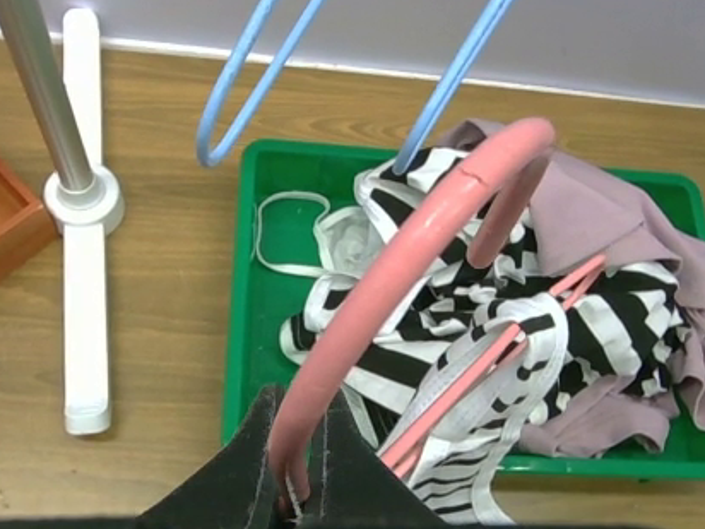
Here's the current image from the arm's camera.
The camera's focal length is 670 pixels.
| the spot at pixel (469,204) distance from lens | 8 cm |
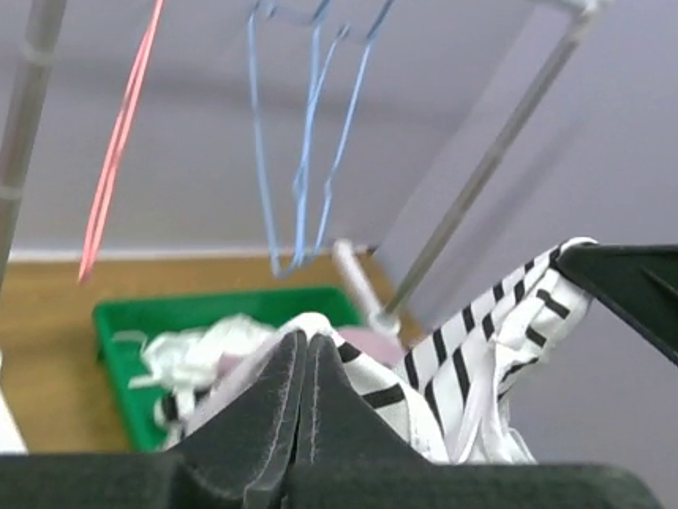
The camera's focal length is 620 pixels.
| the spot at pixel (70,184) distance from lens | 76 cm |
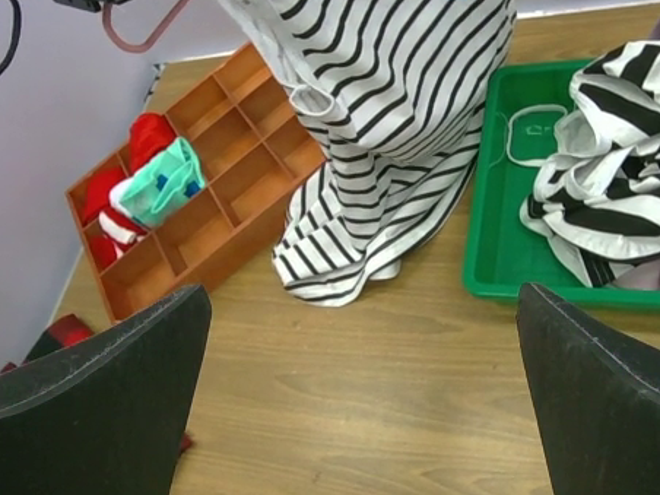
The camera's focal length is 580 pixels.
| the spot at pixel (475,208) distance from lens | 51 cm |
